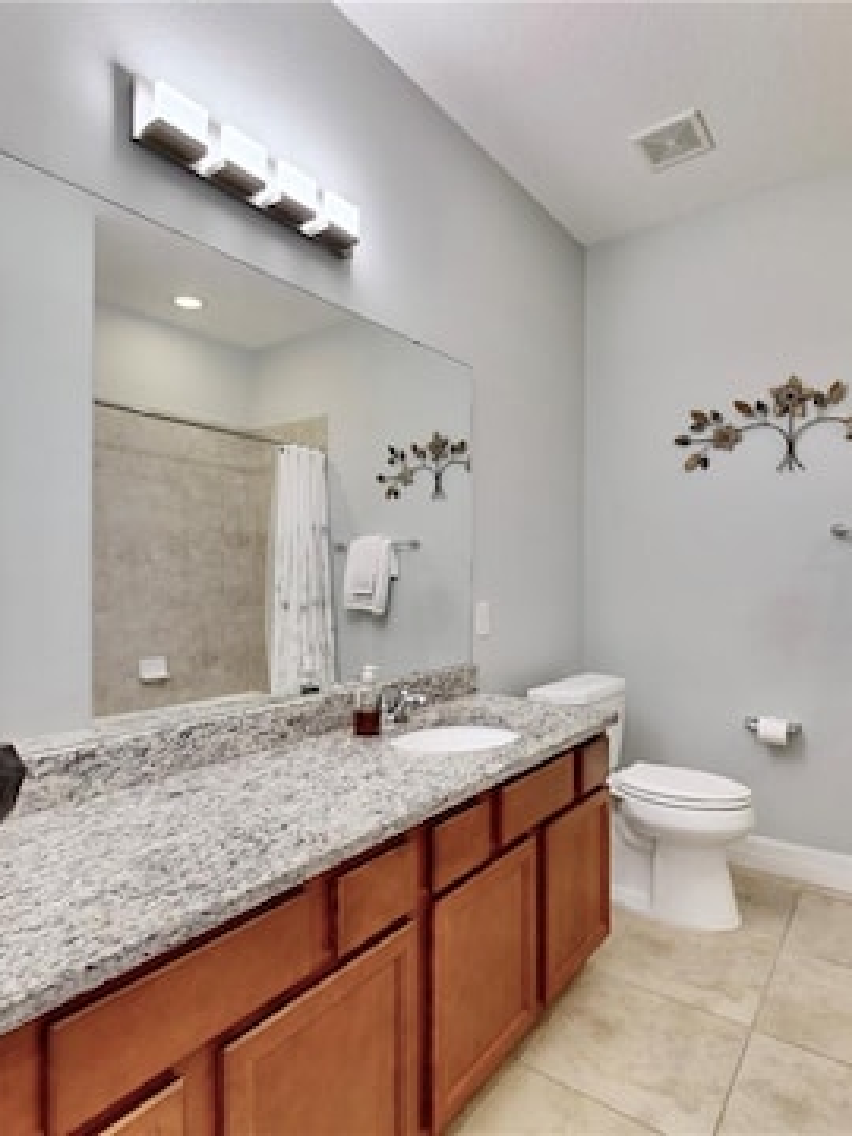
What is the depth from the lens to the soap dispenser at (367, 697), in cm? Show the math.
Edges: (367, 664), (367, 738)
True span parallel to the image plane ~ 19.2 cm
Span in the image = 738 - 664 = 74 px
Focal length ~ 680 px
Depth = focal length * true span / span in the image = 680 * 19.2 / 74 = 176.4 cm
